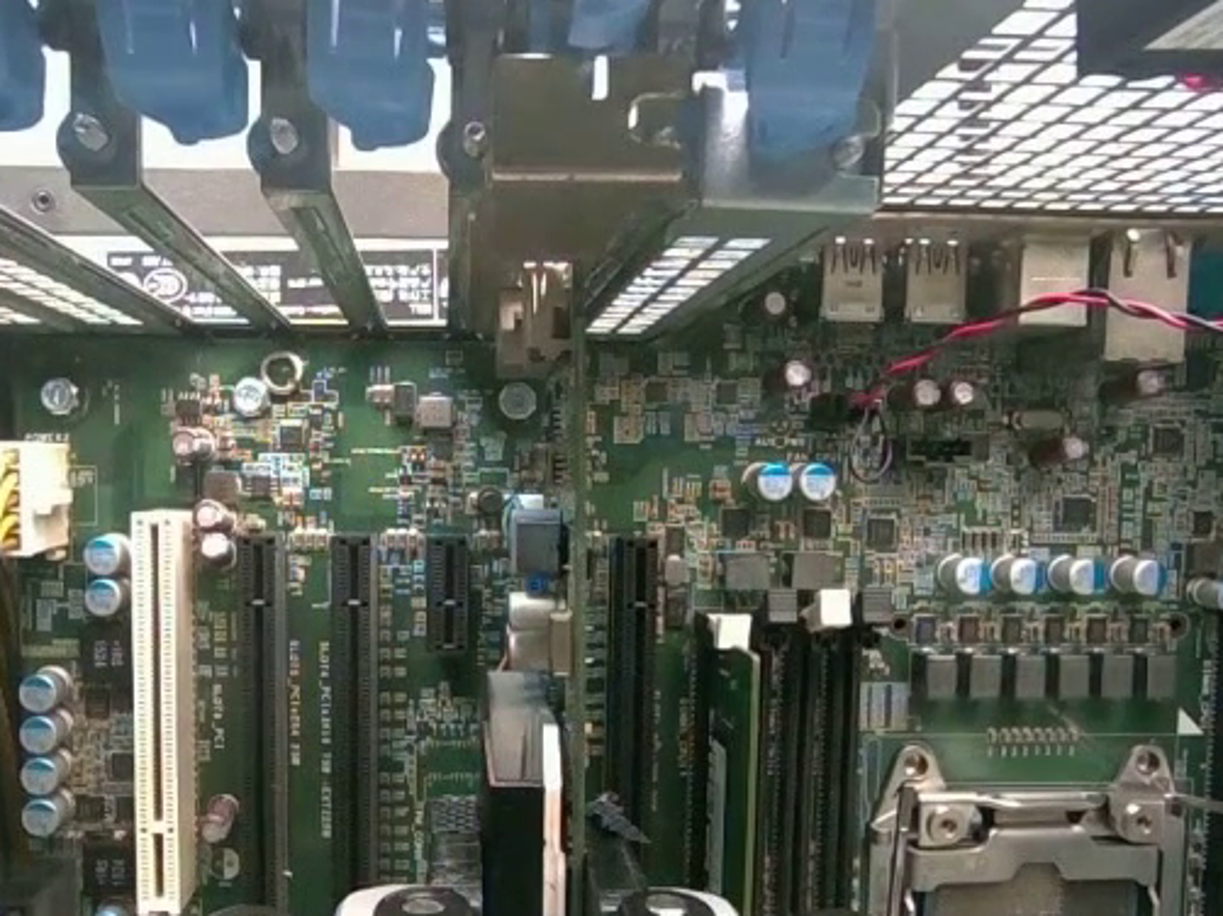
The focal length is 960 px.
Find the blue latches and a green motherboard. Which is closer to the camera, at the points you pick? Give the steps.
Blue latches: pixel (366, 37), depth: about 8.9 cm
Green motherboard: pixel (875, 549), depth: about 21.7 cm
Depths: 8.9 < 21.7
Closer to the camera: blue latches
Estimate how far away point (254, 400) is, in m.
0.21
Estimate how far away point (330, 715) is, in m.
0.21
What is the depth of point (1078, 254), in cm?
18.7
